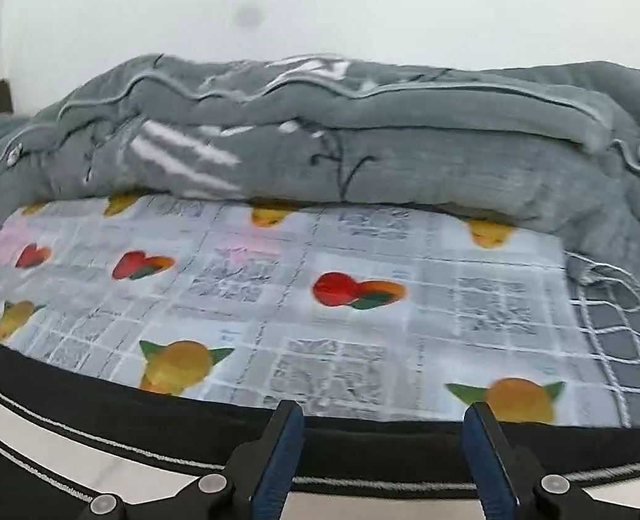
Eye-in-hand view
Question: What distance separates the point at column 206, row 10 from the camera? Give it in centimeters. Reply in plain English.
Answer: From where the picture was taken, the point at column 206, row 10 is about 61.9 cm away.

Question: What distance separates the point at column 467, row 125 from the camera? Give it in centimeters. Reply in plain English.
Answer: From where the picture was taken, the point at column 467, row 125 is about 32.9 cm away.

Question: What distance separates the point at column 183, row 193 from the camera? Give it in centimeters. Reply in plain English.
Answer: From where the picture was taken, the point at column 183, row 193 is about 45.1 cm away.

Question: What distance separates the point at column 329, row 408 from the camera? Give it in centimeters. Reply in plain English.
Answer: From where the picture was taken, the point at column 329, row 408 is about 22.8 cm away.

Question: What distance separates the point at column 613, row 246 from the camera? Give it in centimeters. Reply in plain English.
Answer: From where the picture was taken, the point at column 613, row 246 is about 30.3 cm away.

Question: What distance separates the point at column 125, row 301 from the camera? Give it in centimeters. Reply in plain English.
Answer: From where the picture was taken, the point at column 125, row 301 is about 34.1 cm away.

